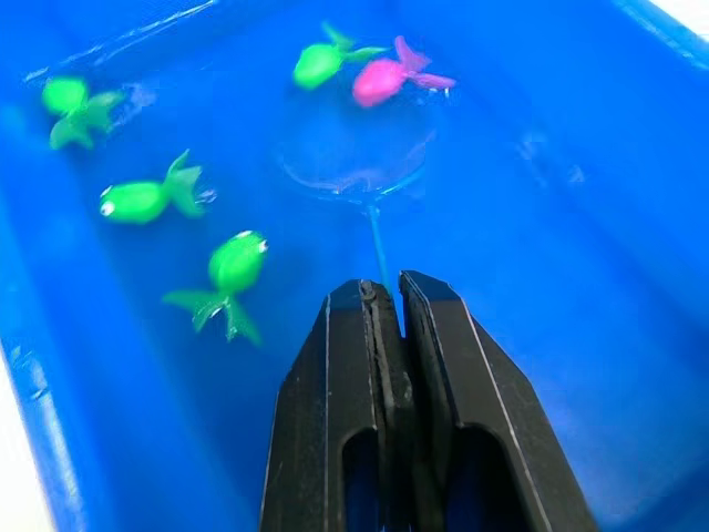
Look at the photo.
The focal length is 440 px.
What's farther from the viewpoint: the pink toy fish at (388, 75) or pixel (361, 385)? Tell me briefly. The pink toy fish at (388, 75), I'd say.
What's farther from the viewpoint: pixel (644, 287) or pixel (85, 454)? Tell me briefly. Pixel (644, 287), I'd say.
What's farther from the viewpoint: pixel (181, 204) or pixel (429, 387)? Tell me briefly. Pixel (181, 204), I'd say.
What's farther from the viewpoint: pixel (497, 200) or pixel (433, 504)? Tell me briefly. Pixel (497, 200), I'd say.
How far is the pink toy fish at (388, 75) away from pixel (433, 504)? Answer in inches. Tell me briefly. It comes to 6.3 in.
Not the pixel distance, the real one: how far is pixel (361, 385) from pixel (181, 204)? Answer in inches. Tell me briefly. I get 5.3 in.
